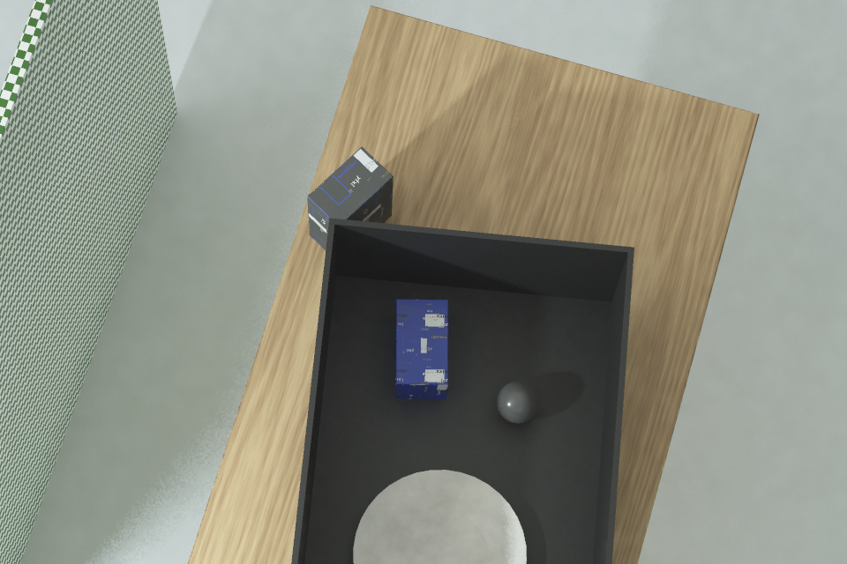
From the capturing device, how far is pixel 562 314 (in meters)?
3.52

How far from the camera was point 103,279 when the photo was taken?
4109mm

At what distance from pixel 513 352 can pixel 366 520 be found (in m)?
0.32

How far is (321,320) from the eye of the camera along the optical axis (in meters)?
3.28

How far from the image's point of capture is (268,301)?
166.90 inches

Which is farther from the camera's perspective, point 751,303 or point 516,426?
point 751,303

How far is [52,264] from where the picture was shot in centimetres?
368.8

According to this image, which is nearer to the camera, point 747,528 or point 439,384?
point 439,384

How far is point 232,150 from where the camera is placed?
14.174ft

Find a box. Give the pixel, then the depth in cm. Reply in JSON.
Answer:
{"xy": [351, 196], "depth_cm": 339.4}

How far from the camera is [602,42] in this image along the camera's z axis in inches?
173.19

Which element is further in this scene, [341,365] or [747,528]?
[747,528]

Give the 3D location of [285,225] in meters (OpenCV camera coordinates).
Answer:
(-0.232, -0.096, 4.281)

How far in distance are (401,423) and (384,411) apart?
0.094 ft

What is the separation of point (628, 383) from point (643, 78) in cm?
102.0

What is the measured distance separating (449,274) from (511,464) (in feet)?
0.90

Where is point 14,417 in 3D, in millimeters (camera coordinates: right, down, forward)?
(-599, 199, 3729)

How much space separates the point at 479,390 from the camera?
136.99 inches
